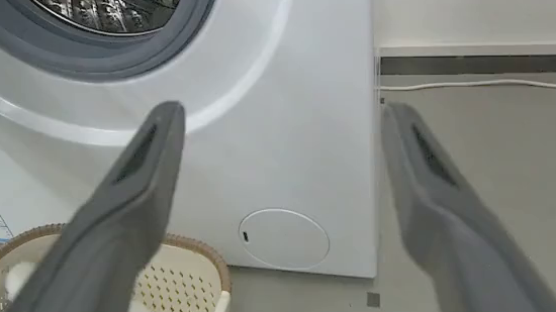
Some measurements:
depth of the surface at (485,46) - 0.982 meters
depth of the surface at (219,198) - 0.607 meters
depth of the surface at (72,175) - 0.633 meters
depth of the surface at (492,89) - 0.987 meters
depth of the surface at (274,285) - 0.699 meters
